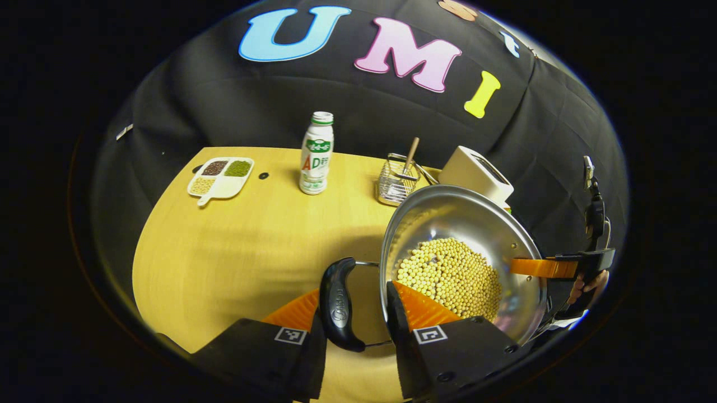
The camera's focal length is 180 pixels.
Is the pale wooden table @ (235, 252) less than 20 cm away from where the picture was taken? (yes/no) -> No
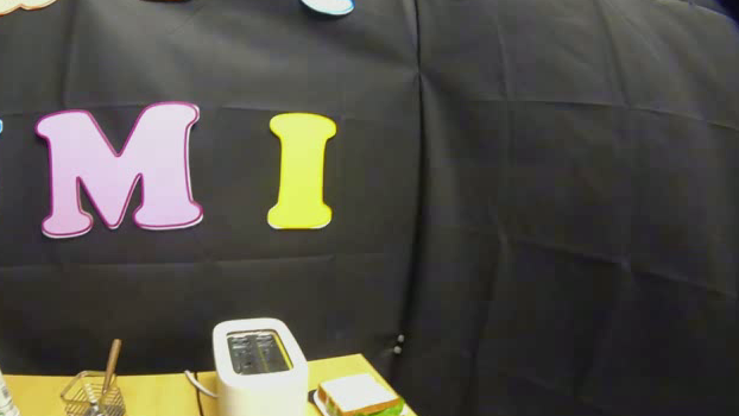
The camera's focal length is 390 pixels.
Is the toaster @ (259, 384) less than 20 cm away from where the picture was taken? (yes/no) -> No
